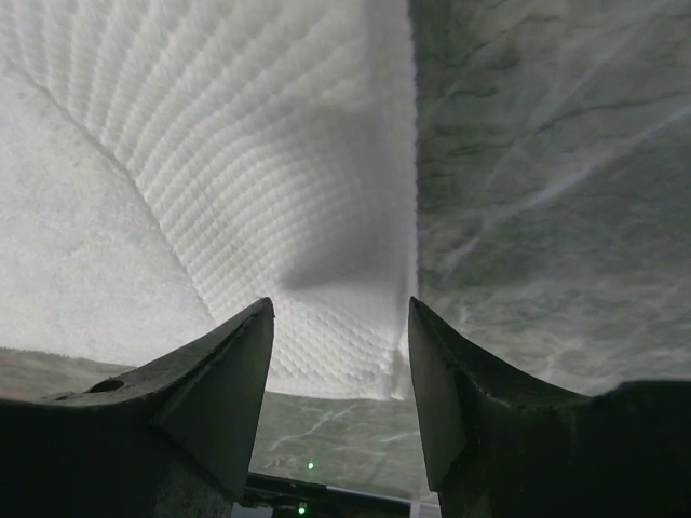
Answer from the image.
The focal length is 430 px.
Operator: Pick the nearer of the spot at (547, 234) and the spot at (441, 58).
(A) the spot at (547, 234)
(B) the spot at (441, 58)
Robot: B
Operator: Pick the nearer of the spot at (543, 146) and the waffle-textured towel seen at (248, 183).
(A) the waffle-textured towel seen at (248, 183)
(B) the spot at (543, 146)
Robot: B
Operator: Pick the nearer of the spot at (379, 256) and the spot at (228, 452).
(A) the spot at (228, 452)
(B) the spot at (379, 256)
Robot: A
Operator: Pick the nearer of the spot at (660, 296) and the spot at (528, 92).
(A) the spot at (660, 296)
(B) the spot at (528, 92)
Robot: B
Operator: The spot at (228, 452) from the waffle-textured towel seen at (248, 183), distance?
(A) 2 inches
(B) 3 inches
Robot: B
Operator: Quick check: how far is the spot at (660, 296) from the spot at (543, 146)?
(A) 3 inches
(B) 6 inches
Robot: A
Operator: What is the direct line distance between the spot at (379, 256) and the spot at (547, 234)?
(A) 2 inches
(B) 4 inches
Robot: A
